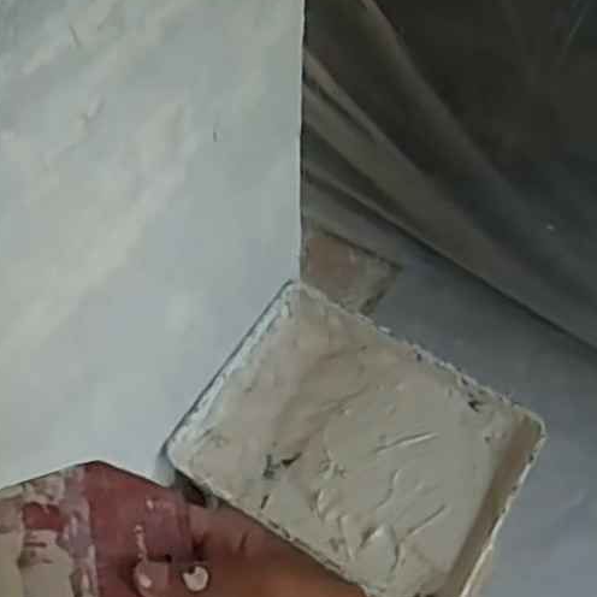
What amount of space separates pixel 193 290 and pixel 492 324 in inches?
33.69

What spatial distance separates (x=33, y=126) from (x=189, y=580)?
275mm

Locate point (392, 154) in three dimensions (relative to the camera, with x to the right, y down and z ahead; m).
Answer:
(0.132, -0.201, 1.219)

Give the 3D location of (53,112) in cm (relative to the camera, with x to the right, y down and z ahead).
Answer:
(-14.4, -11.0, 51.6)

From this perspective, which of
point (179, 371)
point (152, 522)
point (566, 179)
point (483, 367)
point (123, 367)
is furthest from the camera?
point (483, 367)

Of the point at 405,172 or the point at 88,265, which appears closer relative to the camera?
the point at 88,265

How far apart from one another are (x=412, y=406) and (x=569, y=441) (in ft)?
2.029

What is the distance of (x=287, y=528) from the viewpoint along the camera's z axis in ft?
3.132

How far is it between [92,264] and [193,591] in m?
0.311

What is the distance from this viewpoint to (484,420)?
1005 millimetres

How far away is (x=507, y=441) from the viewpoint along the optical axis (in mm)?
982

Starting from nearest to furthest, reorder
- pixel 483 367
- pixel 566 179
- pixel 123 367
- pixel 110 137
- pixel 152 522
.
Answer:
pixel 152 522
pixel 110 137
pixel 123 367
pixel 566 179
pixel 483 367

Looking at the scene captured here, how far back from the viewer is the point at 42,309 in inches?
23.87

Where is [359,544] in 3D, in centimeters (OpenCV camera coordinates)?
(6.6, 26.7, 94.6)

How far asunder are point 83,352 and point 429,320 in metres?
1.023

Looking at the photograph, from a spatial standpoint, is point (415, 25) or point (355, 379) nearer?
point (415, 25)

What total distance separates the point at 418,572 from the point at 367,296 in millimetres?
820

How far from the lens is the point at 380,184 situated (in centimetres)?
132.3

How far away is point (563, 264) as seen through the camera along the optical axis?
3.947 feet

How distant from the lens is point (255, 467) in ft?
3.319

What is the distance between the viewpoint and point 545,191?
41.40 inches

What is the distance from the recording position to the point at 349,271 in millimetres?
1705

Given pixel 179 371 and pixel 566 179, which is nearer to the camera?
pixel 179 371
